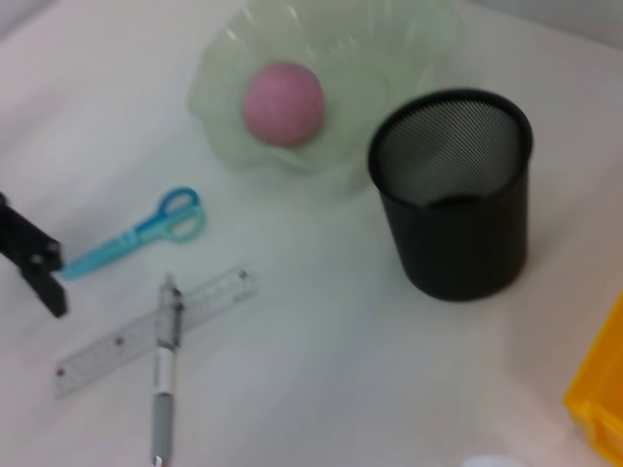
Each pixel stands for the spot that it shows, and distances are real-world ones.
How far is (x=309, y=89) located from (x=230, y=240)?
0.424 ft

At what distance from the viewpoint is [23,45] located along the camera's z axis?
71.6cm

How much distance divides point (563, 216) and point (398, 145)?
125 mm

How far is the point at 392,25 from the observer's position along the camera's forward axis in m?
0.497

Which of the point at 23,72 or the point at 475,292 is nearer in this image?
the point at 475,292

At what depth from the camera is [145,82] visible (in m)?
0.596

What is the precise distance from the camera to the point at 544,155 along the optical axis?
0.405 m

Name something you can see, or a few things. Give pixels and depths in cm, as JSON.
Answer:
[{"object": "scissors", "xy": [136, 233], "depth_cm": 46.3}, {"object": "plate", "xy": [388, 38], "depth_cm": 50.1}]

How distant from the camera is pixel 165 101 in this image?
22.33 inches

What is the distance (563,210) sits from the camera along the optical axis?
37.7cm

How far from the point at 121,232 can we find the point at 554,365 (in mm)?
337

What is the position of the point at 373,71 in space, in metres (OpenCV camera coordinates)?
(0.047, -0.139, 0.500)

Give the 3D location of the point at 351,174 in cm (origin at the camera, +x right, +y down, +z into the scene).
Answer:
(2.6, -4.6, 44.4)

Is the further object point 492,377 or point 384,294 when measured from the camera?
point 384,294

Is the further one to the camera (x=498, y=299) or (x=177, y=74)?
(x=177, y=74)

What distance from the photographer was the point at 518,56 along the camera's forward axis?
46.6 centimetres

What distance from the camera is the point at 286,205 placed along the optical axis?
446mm

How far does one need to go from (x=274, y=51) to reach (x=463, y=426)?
0.350 m
